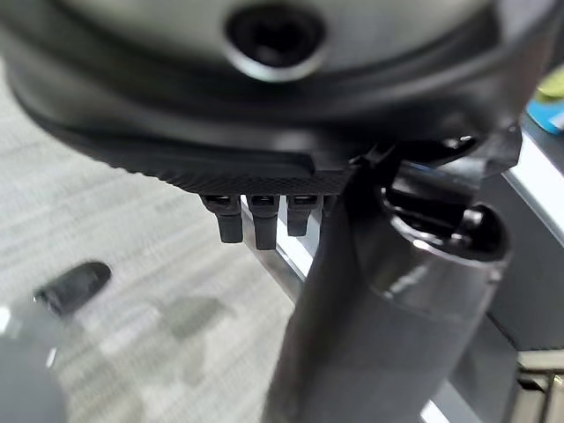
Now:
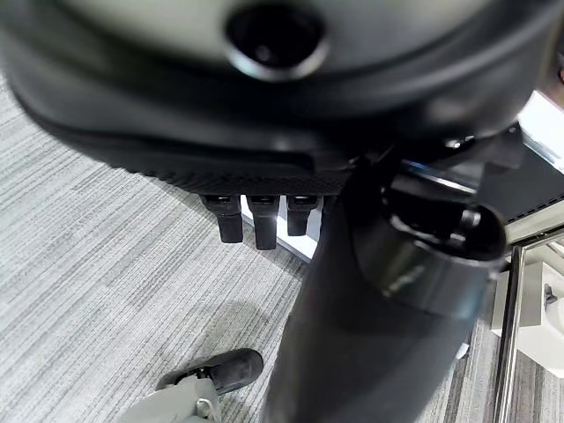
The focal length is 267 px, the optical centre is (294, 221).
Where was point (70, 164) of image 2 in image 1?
hidden
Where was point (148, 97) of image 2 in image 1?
on the gripper
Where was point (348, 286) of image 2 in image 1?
on the gripper
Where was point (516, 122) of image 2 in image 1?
on the gripper
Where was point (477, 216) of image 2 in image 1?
on the gripper
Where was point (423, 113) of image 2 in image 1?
on the gripper
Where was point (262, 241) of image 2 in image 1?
on the gripper
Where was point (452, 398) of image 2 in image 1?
out of view
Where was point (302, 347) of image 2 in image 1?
on the gripper
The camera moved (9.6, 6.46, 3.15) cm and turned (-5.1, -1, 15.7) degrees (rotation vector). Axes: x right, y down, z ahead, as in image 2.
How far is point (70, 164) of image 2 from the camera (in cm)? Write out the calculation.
Match in image 1: hidden, so can't triangulate
Depth by eye: about 63.6 cm
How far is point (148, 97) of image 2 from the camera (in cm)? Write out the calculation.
Match in image 1: it moves with the camera, so can't triangulate
Depth by eye: about 5.0 cm
